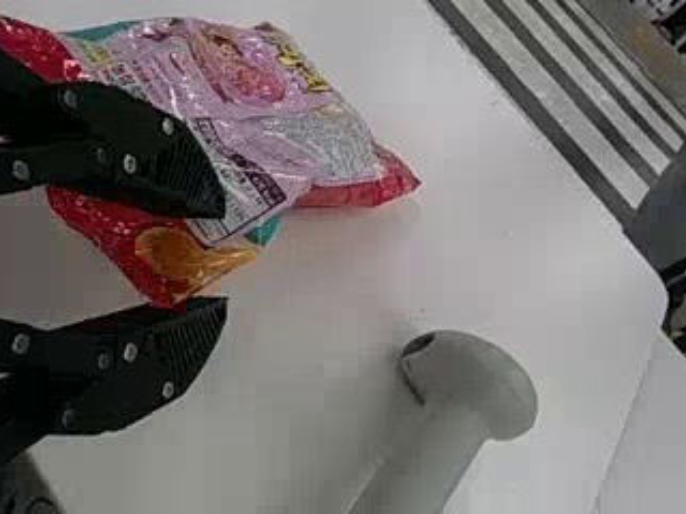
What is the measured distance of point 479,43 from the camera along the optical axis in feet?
9.415

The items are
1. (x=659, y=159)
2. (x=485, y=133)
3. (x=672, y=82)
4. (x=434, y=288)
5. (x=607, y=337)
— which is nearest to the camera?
(x=434, y=288)

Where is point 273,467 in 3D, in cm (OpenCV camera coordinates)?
(-3.4, 10.4, 23.1)

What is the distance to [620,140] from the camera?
3309 mm

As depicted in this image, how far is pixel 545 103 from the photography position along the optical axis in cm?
291.2

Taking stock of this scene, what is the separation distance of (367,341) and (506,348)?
0.125 metres

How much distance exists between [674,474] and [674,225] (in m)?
3.174

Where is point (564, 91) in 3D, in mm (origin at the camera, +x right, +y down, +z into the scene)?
(1604, -1203, 3242)

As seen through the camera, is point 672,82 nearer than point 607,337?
No

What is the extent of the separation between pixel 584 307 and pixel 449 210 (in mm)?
167

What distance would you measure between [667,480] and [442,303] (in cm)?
31.0

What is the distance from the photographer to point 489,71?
2721 millimetres

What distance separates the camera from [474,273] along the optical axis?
0.377m

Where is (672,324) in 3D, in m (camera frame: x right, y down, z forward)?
(1.589, 0.327, 2.132)

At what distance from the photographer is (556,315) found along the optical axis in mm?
403

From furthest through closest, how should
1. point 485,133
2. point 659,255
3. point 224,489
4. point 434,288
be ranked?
point 659,255
point 485,133
point 434,288
point 224,489

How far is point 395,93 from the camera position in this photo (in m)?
0.467

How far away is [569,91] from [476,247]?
3.511m

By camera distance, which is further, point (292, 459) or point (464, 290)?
point (464, 290)

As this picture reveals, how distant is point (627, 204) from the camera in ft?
8.912

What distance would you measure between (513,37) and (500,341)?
3.568 m

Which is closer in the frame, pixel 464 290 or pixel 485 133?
pixel 464 290

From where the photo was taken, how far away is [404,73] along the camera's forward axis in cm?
49.5
